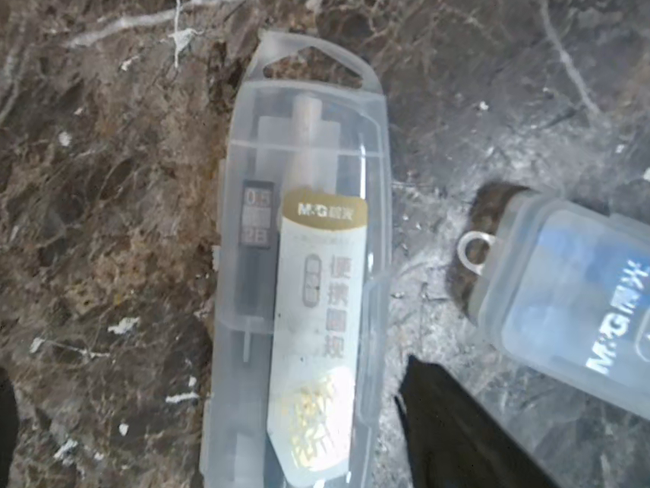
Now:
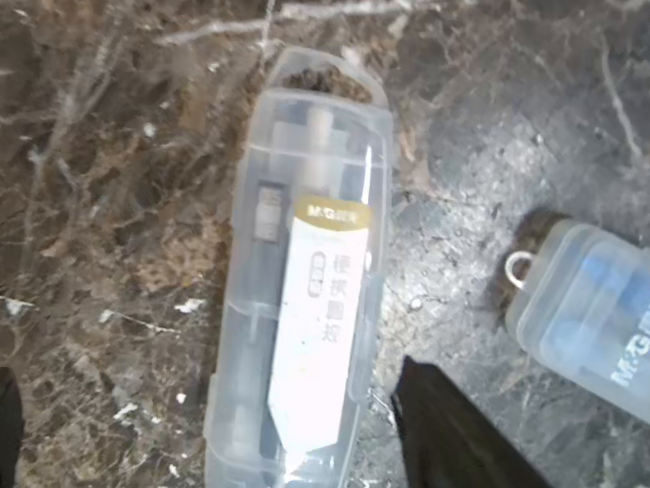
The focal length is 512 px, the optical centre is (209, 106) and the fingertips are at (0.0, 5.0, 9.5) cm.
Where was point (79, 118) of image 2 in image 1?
out of view
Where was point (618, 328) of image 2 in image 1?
[589, 308]
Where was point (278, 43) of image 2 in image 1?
[191, 33]
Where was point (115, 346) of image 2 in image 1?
[49, 377]
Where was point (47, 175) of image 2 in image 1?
out of view
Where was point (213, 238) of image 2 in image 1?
[142, 249]
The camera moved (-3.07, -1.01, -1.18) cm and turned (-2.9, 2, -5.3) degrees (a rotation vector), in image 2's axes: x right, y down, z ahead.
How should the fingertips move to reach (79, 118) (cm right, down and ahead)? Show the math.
In image 1: out of view, so can't triangulate
Depth ≈ 16.9 cm
Right of the camera = (x − centre x) × depth ÷ focal length = (79 − 209) × 16.9 ÷ 512 = -4.3 cm
Down from the camera = (y − centre y) × depth ÷ focal length = (118 − 106) × 16.9 ÷ 512 = 0.4 cm
Offset = (right, down, depth) − fingertips = (-4.3, 0.4, 16.9) − (0.0, 5.0, 9.5) = (-4.3, -4.6, 7.4) cm
Between the fingers? no
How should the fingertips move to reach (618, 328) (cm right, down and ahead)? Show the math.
In image 1: (589, 308)
Lens distortion: small
Without the rotation = (589, 308) rotated by (2.9, -2, 5.3) degrees = (537, 306)
Shift in x = 537 − 618 = -81 px
Pixels from centre = 537 − 209 = 328 px
Depth = (focal length × move right − pixels from centre × move ahead) ÷ shift = (512 × (-3.07) − 328 × (-1.18)) ÷ (-81) = (-1571.84 − (-387.04)) ÷ (-81) = -1184.8 ÷ (-81) = 14.6 cm
Right of the camera ≈ 11.7 cm
Down from the camera ≈ 6.0 cm
Offset = (right, down, depth) − fingertips = (11.7, 6.0, 14.6) − (0.0, 5.0, 9.5) = (11.7, 1.0, 5.1) cm
Between the fingers? no
